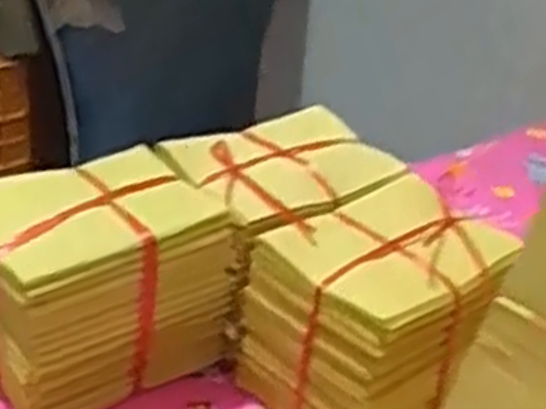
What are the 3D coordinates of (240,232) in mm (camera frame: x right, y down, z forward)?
(-22, 19, 712)

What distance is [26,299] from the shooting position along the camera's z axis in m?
0.64

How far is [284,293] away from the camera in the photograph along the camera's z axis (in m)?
0.69

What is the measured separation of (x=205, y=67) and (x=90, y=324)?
953 millimetres

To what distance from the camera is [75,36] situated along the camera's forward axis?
144.5 cm

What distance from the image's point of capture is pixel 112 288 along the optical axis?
66.8cm

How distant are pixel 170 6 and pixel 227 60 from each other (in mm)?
147

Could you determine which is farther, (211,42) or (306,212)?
(211,42)

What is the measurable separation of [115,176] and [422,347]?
0.789ft

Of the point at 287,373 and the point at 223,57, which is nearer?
the point at 287,373

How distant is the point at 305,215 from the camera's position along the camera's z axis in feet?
2.40

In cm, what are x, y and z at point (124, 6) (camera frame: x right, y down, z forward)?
(-20.0, -26.5, 143.3)

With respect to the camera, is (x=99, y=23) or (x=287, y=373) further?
(x=99, y=23)

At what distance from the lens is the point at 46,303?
25.19 inches

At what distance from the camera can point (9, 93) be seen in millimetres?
1909

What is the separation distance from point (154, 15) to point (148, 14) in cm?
1.2

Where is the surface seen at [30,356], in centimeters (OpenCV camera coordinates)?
(-15.4, 9.6, 65.8)

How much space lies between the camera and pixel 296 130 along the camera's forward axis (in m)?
0.82

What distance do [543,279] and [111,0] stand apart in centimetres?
91.0

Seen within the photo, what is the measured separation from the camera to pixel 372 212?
0.78 metres

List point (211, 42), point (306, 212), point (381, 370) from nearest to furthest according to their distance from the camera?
point (381, 370)
point (306, 212)
point (211, 42)

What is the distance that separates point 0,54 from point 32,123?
18.8 cm

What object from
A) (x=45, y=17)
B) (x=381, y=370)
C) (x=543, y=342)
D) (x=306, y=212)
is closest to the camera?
(x=543, y=342)
